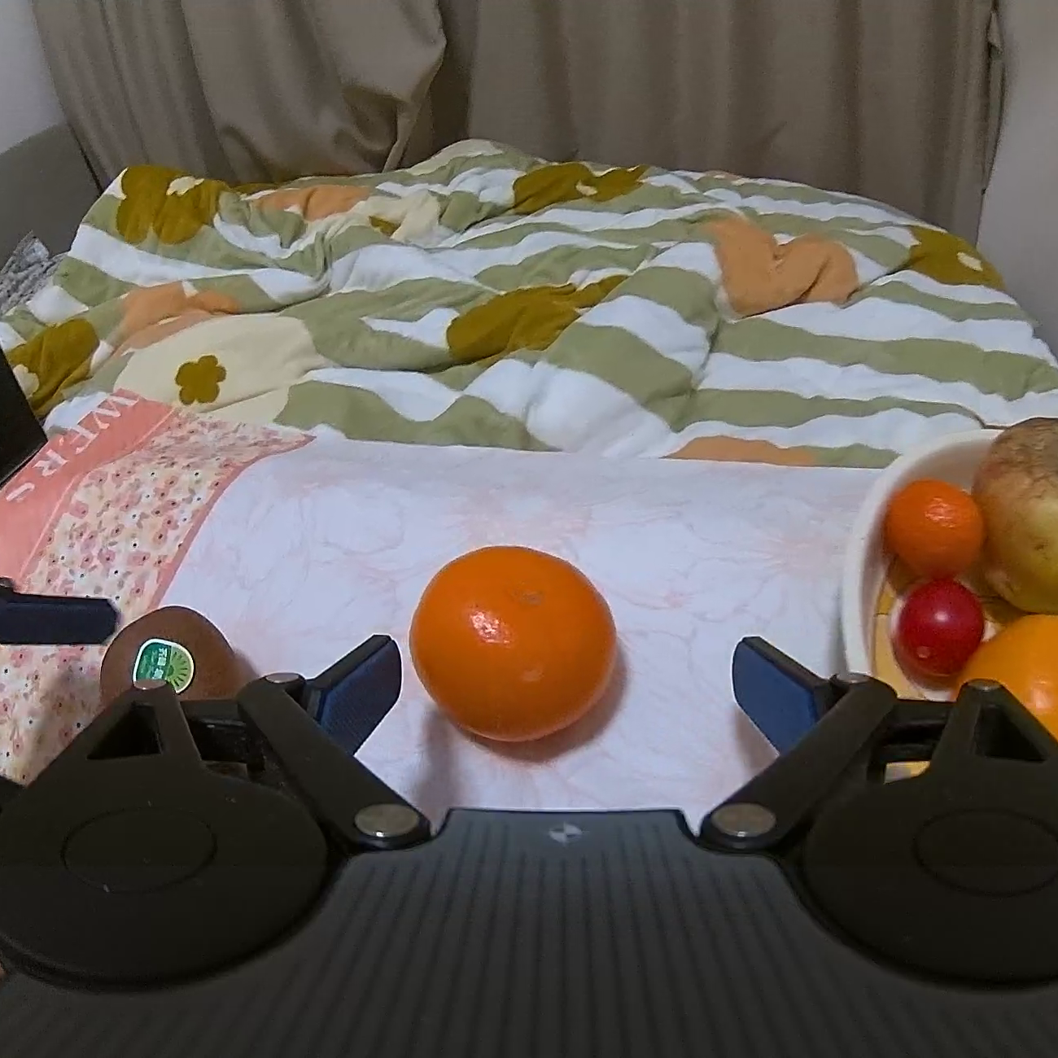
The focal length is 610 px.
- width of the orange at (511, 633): 6 cm
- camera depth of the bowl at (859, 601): 16 cm
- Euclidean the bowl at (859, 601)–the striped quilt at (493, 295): 63 cm
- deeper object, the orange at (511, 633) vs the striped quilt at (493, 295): The striped quilt
